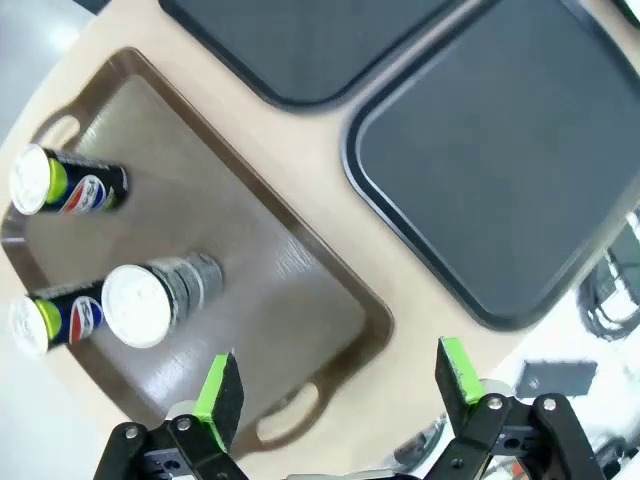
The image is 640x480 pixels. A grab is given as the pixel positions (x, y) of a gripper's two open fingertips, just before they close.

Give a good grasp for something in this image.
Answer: [[133, 247], [179, 345]]

